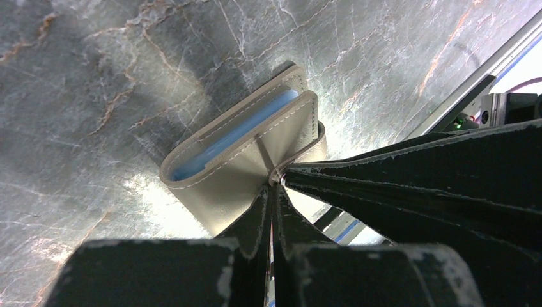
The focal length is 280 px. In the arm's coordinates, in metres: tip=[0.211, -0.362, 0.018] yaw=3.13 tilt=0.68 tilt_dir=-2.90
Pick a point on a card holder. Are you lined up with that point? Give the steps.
Card holder: pixel (215, 191)
Spot straight below the gripper: (255, 172)
Error right in the image ≈ -0.032 m
Error up in the image ≈ 0.022 m (measured in the arm's xy plane; from this camera angle, the point appears below the landing spot)
Image right, in the arm's axes = (cos(yaw), sin(yaw)) = (cos(3.13), sin(3.13)) = (-1.000, 0.012)
Image up, in the arm's axes = (-sin(yaw), cos(yaw)) = (-0.012, -1.000)
Move = error right · image right + error up · image up = -0.032 · (-1.000, 0.012) + 0.022 · (-0.012, -1.000) = (0.032, -0.022) m
Target = tip + move = (0.211, -0.362) + (0.032, -0.022) = (0.243, -0.384) m
Distance to move = √(0.032² + (-0.022)²) = 0.039 m
Lined up (within 0.02 m)? 0.039 ≥ 0.02, so no
